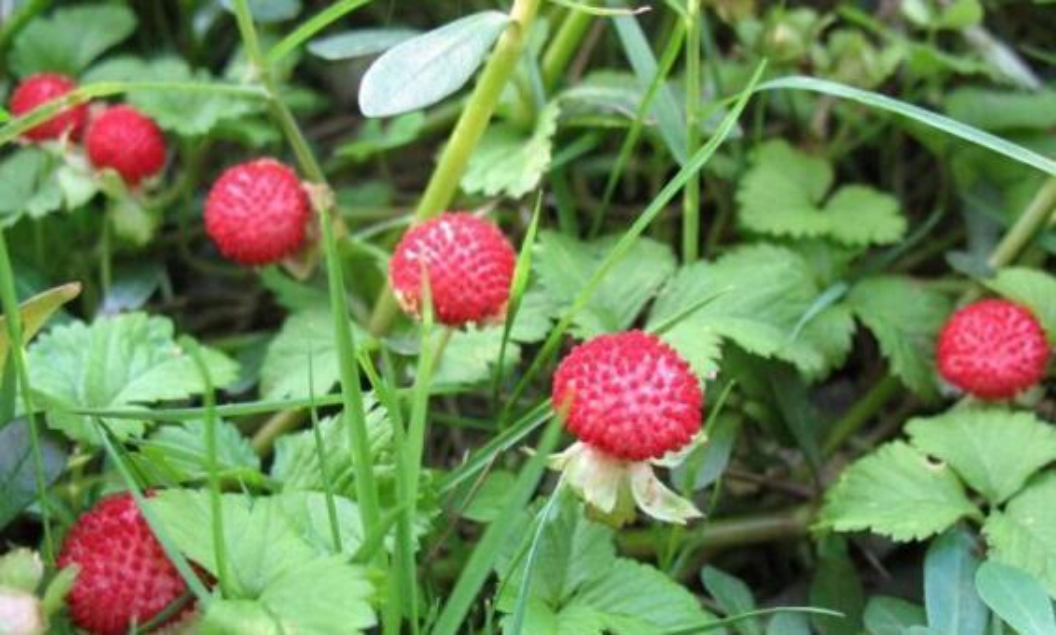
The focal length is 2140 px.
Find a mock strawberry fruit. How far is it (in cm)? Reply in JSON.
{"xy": [627, 423], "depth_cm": 20.5}
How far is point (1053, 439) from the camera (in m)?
0.230
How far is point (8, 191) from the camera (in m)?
0.263
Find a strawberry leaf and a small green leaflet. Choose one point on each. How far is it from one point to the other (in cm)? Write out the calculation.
Strawberry leaf: pixel (896, 495), depth ~ 22.8 cm
Small green leaflet: pixel (116, 370), depth ~ 23.2 cm
Gap across the image ~ 8.5 cm
Depth gap = 23.2 - 22.8 = 0.4 cm
Distance = sqrt(gap across the image**2 + depth gap**2) = sqrt(8.5**2 + 0.4**2) = 8.5 cm
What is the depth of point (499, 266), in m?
0.222
